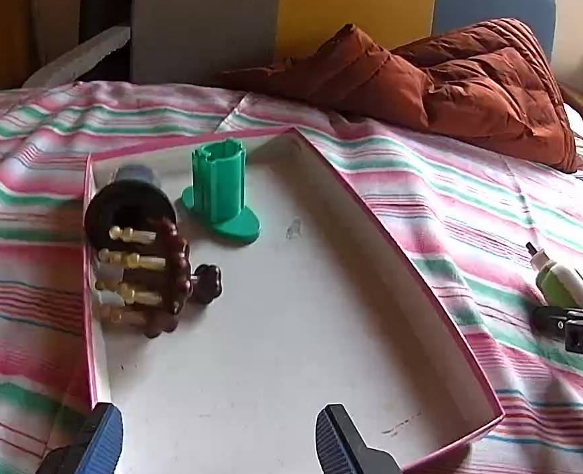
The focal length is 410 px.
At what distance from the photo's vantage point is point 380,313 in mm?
252

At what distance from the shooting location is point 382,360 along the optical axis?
225mm

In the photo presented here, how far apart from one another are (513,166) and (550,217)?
4.14 inches

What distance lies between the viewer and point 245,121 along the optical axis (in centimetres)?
44.2

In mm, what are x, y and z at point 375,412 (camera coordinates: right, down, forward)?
(47, 90, 200)

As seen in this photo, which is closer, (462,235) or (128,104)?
(462,235)

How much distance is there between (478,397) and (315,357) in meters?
0.10

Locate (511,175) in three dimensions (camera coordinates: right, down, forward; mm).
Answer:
(286, -87, 473)

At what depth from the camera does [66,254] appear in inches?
10.37

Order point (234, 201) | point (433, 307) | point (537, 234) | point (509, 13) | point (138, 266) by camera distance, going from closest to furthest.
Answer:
point (138, 266), point (433, 307), point (234, 201), point (537, 234), point (509, 13)

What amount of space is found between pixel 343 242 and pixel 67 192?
239mm

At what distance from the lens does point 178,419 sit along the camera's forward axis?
18.1 cm

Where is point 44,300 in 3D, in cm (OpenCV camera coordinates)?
(-16.0, 3.8, 23.1)

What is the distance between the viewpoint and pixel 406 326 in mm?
247

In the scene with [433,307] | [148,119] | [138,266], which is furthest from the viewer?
[148,119]

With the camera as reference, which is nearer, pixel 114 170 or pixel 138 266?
pixel 138 266

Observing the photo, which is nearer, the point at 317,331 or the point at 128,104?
the point at 317,331

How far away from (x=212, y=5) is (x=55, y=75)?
0.45m

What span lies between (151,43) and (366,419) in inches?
41.61

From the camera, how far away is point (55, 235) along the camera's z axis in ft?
0.91

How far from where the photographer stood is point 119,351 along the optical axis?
0.673 feet

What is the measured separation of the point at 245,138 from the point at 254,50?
28.32 inches

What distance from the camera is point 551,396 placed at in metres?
0.22
